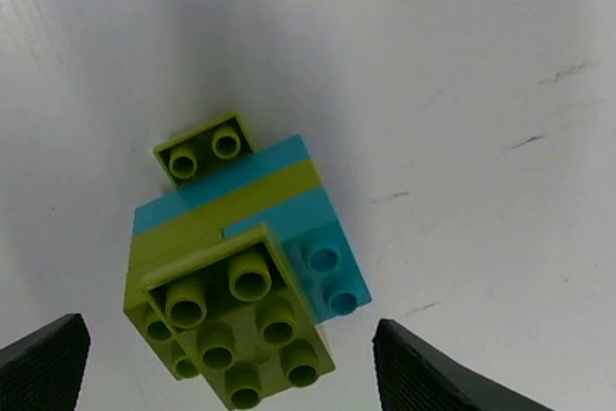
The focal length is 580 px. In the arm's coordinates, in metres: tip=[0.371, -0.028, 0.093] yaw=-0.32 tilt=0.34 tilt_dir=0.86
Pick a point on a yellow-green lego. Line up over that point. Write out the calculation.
Yellow-green lego: at (195, 154)
Spot straight below the gripper: (227, 326)
Offset right in the picture ≈ -0.004 m
Offset up in the picture ≈ 0.013 m
Picture right, in the arm's axes = (cos(yaw), sin(yaw)) = (cos(-0.32), sin(-0.32)) = (0.949, -0.315)
Picture up, in the arm's axes = (-sin(yaw), cos(yaw)) = (0.315, 0.949)
Move = offset right * picture right + offset up * picture up = -0.004 * (0.949, -0.315) + 0.013 * (0.315, 0.949) = (0.000, 0.014) m
Target = tip + move = (0.371, -0.028) + (0.000, 0.014) = (0.371, -0.014) m
Distance to move = sqrt(0.000^2 + 0.014^2) = 0.014 m
Lined up before the move (within 0.02 m)? 0.014 < 0.02, so yes
